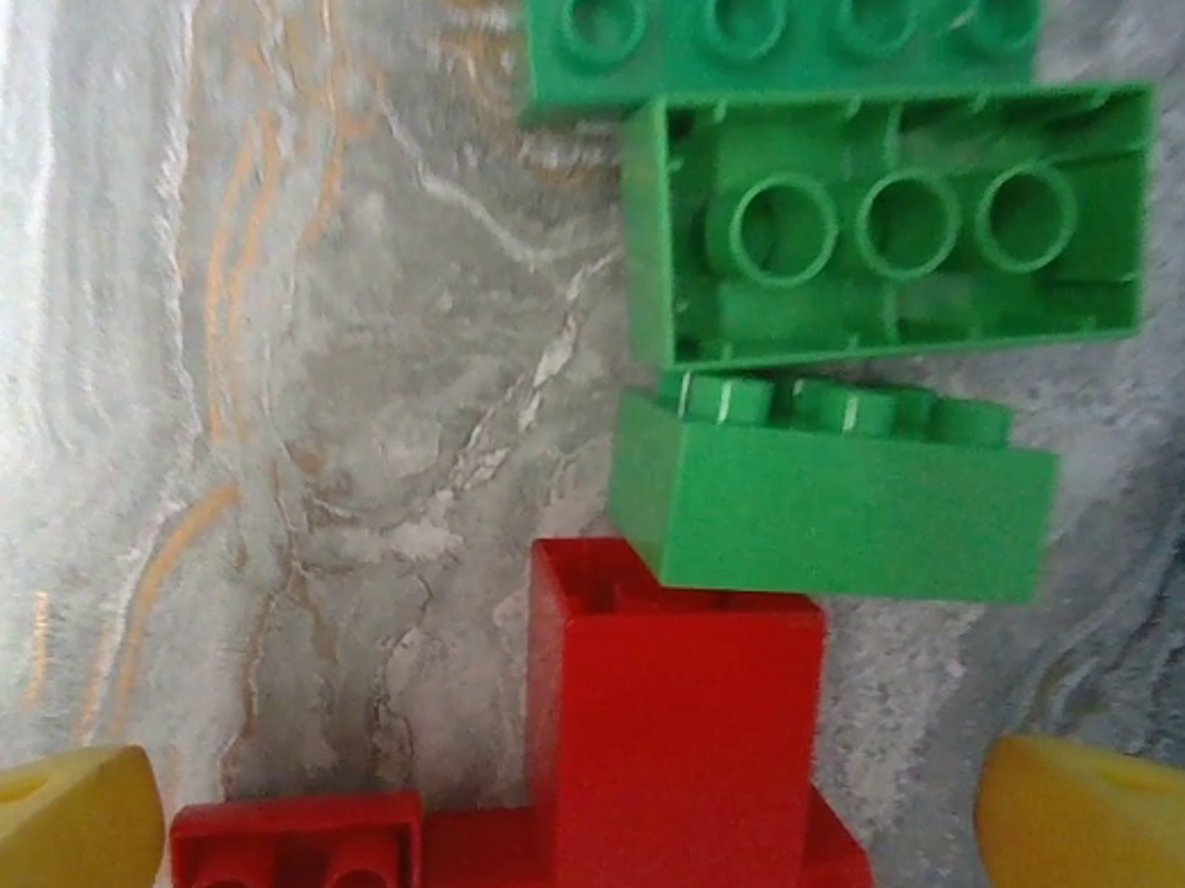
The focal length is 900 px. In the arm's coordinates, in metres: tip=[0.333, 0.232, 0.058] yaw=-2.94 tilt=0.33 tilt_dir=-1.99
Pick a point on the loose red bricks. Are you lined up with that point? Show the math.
Loose red bricks: at (672, 731)
Where the gripper would land: (551, 735)
Offset right in the picture ~ 0.014 m
Offset up in the picture ~ -0.001 m
Picture right, in the arm's axes = (cos(yaw), sin(yaw)) = (cos(-2.94), sin(-2.94)) = (-0.980, -0.200)
Picture up, in the arm's axes = (-sin(yaw), cos(yaw)) = (0.200, -0.980)
Move = offset right * picture right + offset up * picture up = 0.014 * (-0.980, -0.200) + (-0.001) * (0.200, -0.980) = (-0.014, -0.002) m
New position = tip + move = (0.333, 0.232) + (-0.014, -0.002) = (0.319, 0.230) m
Distance to move = sqrt((-0.014)**2 + (-0.002)**2) = 0.014 m
Lined up (within 0.02 m)? 0.014 < 0.02, so yes
